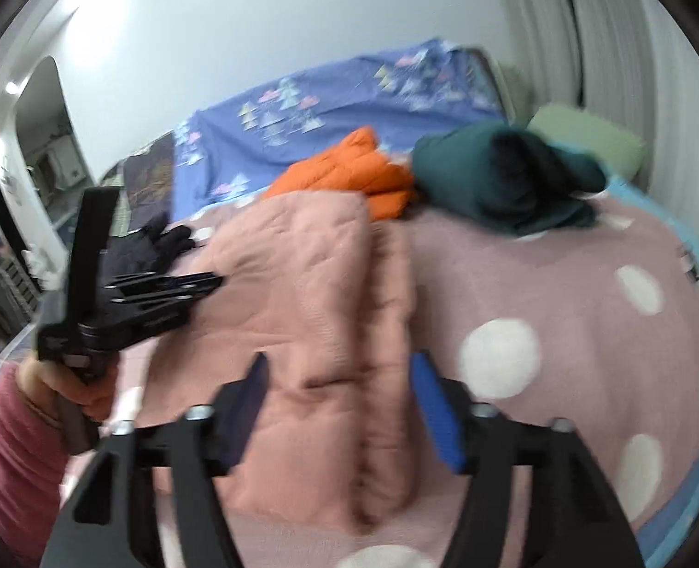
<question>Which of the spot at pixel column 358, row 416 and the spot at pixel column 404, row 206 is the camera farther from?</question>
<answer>spot at pixel column 404, row 206</answer>
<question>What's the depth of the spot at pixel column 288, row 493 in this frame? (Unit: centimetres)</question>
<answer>11.4</answer>
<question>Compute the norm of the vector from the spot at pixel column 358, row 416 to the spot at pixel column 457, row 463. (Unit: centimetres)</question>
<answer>9.0</answer>
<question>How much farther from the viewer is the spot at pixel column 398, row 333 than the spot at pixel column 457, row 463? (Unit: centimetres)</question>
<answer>12.7</answer>
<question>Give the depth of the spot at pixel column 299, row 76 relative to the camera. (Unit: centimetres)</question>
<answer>97.0</answer>
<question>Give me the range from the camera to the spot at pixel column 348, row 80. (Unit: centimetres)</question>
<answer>95.7</answer>
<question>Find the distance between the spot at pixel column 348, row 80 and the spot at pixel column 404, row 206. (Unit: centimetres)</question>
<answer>93.2</answer>
